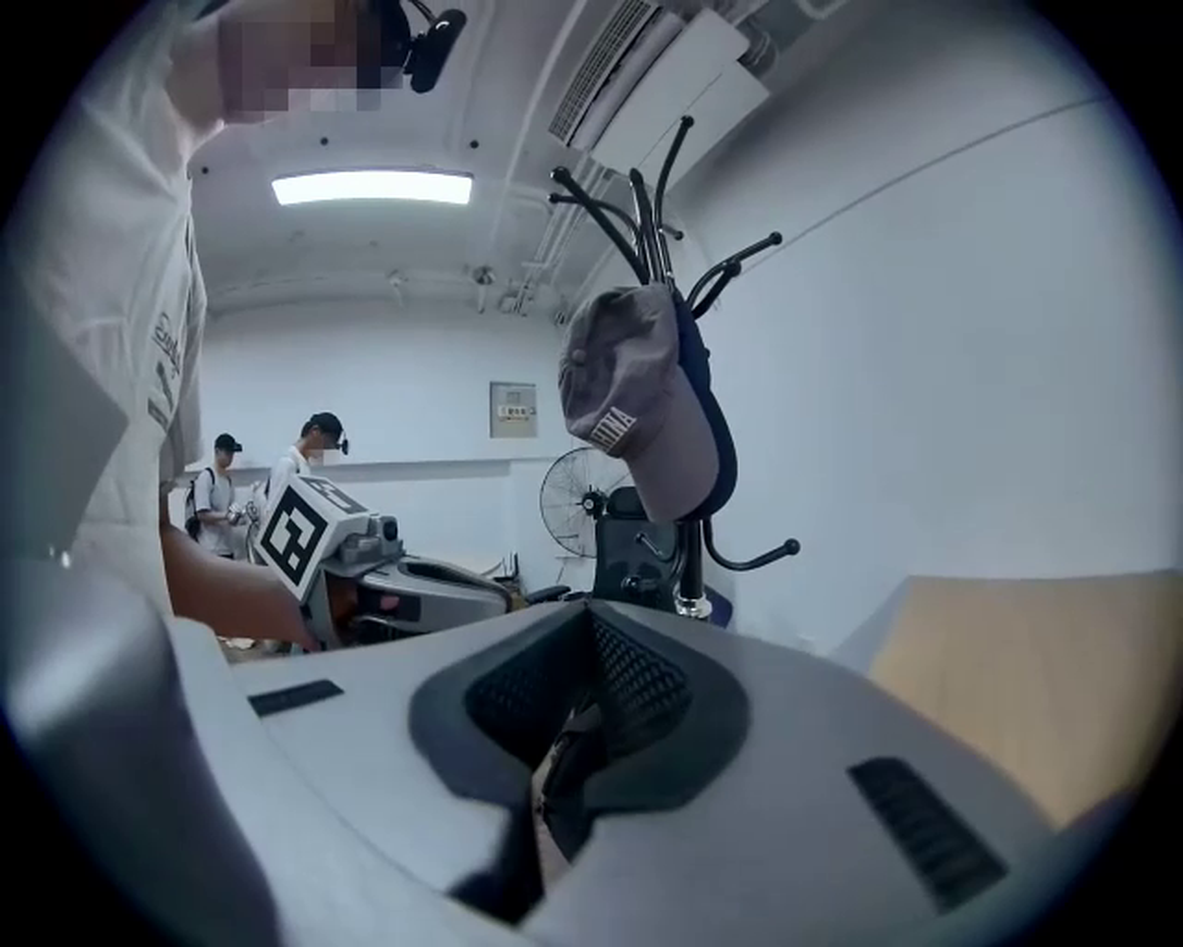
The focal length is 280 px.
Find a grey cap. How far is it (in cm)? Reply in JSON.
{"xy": [631, 402], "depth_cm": 25.4}
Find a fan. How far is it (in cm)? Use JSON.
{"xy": [581, 481], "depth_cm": 204.6}
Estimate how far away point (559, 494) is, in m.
2.09
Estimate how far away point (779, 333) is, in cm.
103.4
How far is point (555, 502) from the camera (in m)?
2.09
